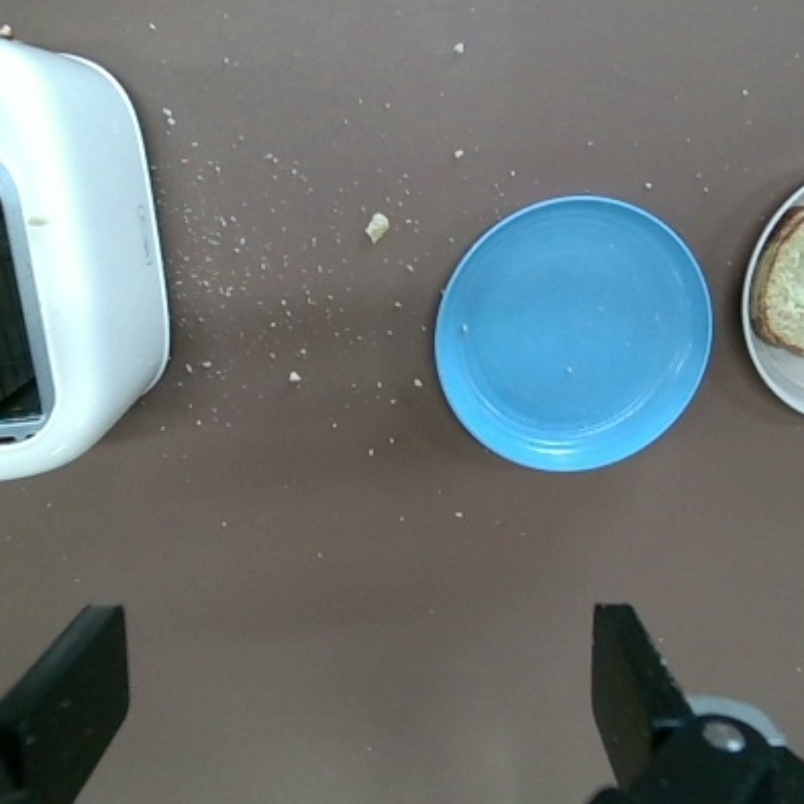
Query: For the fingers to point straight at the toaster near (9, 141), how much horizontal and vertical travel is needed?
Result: 17.8 cm to the left and 12.9 cm up to line up with the toaster.
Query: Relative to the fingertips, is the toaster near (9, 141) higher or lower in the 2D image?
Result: In the 2D image, the toaster near (9, 141) appears higher than the fingertips.
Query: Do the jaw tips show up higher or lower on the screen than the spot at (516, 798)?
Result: The jaw tips are higher in the 2D image.
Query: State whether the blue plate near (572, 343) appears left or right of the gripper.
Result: Right, I think.
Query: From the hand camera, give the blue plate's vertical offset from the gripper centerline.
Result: I'd say 1.1 cm up.
